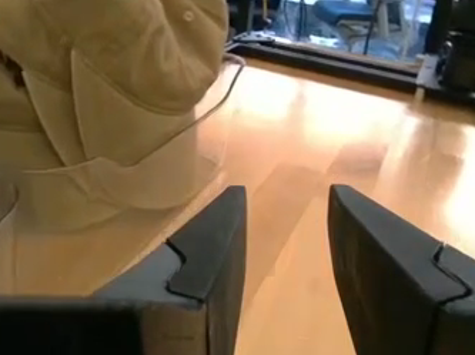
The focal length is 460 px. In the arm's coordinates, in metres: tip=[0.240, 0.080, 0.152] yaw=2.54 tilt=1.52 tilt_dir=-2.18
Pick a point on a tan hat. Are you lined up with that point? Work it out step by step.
Tan hat: at (101, 13)
Where the gripper would land if lowered vertically: below the picture
Gap right in the picture: about -0.095 m
Gap up in the picture: about 0.198 m
Picture right, in the arm's axes = (cos(yaw), sin(yaw)) = (cos(2.54), sin(2.54)) = (-0.824, 0.566)
Picture up, in the arm's axes = (-sin(yaw), cos(yaw)) = (-0.566, -0.824)
Move = gap right * picture right + gap up * picture up = -0.095 * (-0.824, 0.566) + 0.198 * (-0.566, -0.824) = (-0.034, -0.217) m
Goal = tip + move = (0.240, 0.080) + (-0.034, -0.217) = (0.206, -0.137) m
Distance to move = sqrt((-0.034)^2 + (-0.217)^2) = 0.220 m
Lined up (within 0.02 m)? 0.220 >= 0.02, so no
